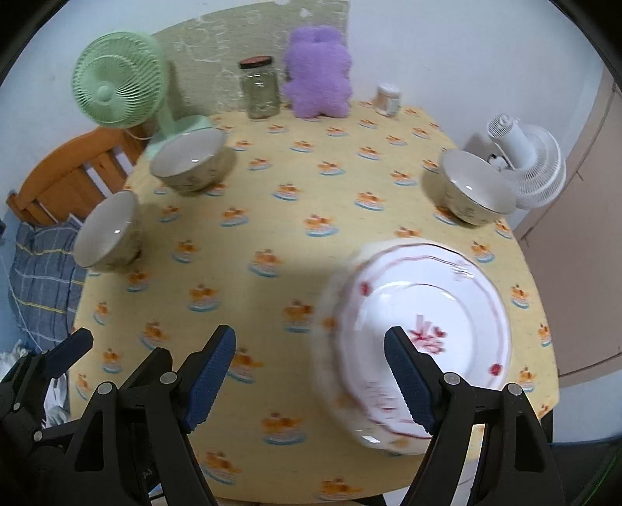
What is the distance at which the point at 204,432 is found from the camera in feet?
0.594

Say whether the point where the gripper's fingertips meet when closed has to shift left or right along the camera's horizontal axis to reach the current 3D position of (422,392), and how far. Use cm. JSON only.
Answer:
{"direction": "right", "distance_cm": 3.9}

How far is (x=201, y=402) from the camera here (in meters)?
0.070

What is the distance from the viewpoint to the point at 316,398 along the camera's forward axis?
20.0cm

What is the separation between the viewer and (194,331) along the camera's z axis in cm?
23.5

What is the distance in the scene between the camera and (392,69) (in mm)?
410

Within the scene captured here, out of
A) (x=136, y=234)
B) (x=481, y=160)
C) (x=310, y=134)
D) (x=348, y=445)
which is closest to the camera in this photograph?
(x=348, y=445)

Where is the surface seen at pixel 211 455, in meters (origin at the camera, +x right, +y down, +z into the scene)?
(-0.098, 0.188, 0.168)

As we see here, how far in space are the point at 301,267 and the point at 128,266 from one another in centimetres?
25.5

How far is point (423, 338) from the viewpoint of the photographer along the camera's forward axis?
20.0 cm

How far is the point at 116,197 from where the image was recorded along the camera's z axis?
256 millimetres

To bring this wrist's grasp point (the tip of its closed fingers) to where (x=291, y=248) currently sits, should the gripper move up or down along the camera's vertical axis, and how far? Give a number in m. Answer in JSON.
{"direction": "up", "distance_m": 0.058}

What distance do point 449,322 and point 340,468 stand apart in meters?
0.177

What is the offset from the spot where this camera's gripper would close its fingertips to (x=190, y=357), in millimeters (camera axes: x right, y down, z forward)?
(-49, 0, -45)

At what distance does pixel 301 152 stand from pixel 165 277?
289mm

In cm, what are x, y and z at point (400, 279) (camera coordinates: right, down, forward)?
(8.7, 1.2, 21.7)

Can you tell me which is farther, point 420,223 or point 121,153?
point 121,153

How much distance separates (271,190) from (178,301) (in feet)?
0.642

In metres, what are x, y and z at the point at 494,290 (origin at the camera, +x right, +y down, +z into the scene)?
(0.189, 0.024, 0.190)

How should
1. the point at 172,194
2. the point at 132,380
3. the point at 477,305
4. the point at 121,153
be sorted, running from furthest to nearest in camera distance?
the point at 121,153
the point at 172,194
the point at 477,305
the point at 132,380

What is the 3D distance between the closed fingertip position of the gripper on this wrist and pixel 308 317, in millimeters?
112

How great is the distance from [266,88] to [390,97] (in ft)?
0.871

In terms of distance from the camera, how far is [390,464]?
0.161m

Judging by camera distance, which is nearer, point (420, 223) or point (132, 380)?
point (132, 380)

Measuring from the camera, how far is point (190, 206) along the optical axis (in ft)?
1.065

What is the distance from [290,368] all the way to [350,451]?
103mm

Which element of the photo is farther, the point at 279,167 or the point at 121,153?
the point at 121,153
